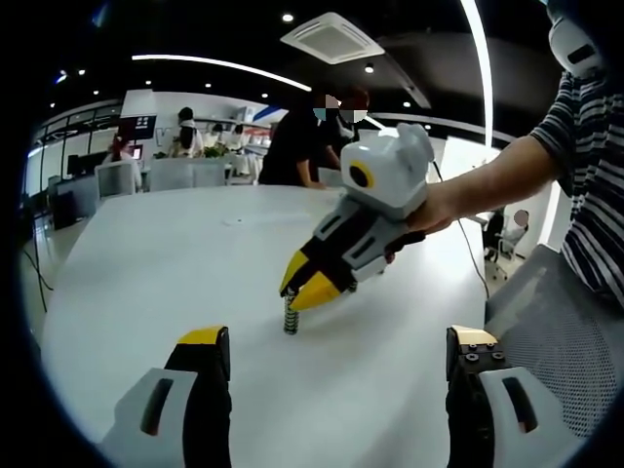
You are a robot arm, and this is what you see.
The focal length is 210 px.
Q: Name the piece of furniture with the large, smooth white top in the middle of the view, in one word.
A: table
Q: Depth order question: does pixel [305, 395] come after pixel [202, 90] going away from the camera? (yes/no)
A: No.
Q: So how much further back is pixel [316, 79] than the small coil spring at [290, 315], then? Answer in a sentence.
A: The distance from the camera to pixel [316, 79] exceeds that to the small coil spring at [290, 315] by 3.09 meters.
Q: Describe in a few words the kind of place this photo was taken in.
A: an open-plan office
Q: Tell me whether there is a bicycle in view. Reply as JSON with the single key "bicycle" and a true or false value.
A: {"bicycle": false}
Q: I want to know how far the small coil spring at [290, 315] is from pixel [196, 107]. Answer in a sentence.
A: Between the small coil spring at [290, 315] and pixel [196, 107], the distance is 5.39 meters.
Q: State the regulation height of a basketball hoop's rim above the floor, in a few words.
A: 10 feet (about 3.05 m)
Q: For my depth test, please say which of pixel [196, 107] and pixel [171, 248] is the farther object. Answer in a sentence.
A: Depth comparison of pixel [196, 107] and pixel [171, 248]: the farther is pixel [196, 107].
